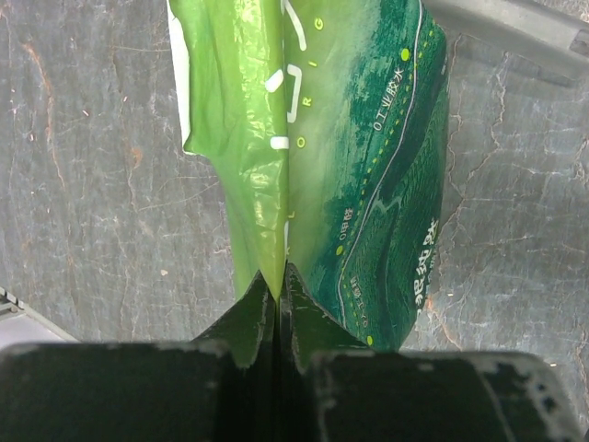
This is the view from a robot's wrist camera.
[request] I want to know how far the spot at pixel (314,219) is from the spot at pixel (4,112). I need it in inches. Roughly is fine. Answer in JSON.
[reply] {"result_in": 21}
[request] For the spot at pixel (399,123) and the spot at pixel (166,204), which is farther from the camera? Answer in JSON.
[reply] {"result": "spot at pixel (166,204)"}
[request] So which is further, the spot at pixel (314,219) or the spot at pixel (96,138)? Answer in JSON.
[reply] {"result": "spot at pixel (96,138)"}
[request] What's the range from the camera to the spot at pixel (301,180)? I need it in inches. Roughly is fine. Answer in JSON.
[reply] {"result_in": 6}
